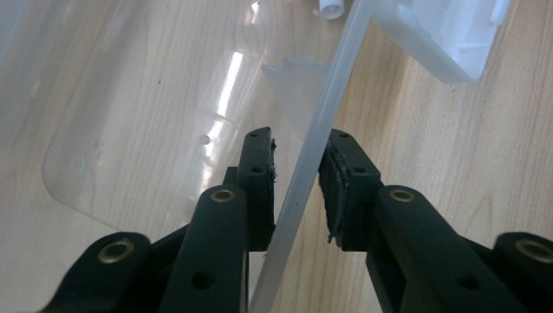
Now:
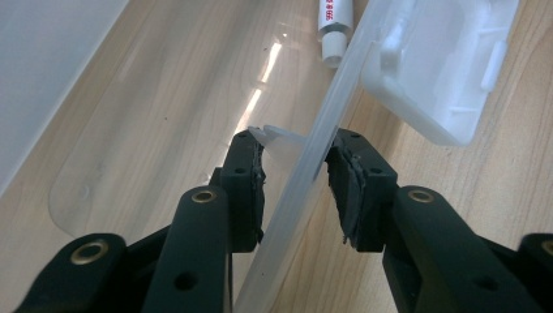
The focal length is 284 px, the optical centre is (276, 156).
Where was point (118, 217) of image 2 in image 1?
[125, 192]
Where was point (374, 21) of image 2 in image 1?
out of view
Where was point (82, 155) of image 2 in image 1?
[75, 135]
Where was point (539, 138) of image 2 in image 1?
[539, 65]
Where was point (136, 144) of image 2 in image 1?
[132, 116]
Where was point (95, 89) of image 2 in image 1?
[77, 64]
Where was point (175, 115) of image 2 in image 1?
[169, 82]
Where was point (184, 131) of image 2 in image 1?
[182, 97]
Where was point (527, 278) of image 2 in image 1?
on the gripper
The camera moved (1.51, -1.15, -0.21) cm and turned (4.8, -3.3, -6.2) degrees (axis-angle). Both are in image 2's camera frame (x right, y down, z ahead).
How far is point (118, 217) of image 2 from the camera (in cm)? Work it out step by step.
Same point in image 1: (125, 192)
Lens distortion: small
Corrected for the turn = (125, 192) rotated by (-4.8, 3.3, 6.2) degrees = (140, 200)
Parallax in x = 140 - 118 = 22 px
Pixels from centre = 140 - 276 = -136 px
Depth = (focal length * move right - pixels from centre * move ahead) / parallax = (284 * 1.51 - (-136) * (-0.21)) / 22 = (428.84 - 28.56) / 22 = 400.28 / 22 = 18.2 cm
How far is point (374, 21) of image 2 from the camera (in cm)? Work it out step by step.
Same point in image 1: out of view, so can't triangulate
Estimated depth: about 7.6 cm
